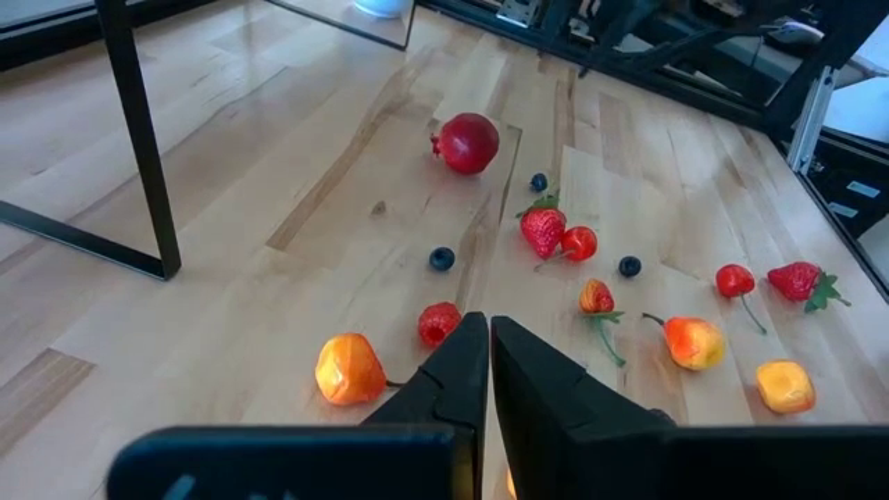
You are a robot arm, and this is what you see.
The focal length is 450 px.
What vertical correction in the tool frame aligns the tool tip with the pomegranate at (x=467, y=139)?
up: 1.9 centimetres

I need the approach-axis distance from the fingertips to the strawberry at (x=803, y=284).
23.8 centimetres

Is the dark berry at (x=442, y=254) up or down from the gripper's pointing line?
down

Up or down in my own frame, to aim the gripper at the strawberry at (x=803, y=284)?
down

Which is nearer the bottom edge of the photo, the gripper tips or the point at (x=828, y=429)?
the point at (x=828, y=429)

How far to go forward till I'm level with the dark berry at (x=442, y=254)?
17.8 centimetres

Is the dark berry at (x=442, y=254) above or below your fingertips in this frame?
above

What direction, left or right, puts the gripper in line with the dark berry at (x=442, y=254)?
left

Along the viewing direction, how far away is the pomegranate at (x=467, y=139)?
35.4 centimetres

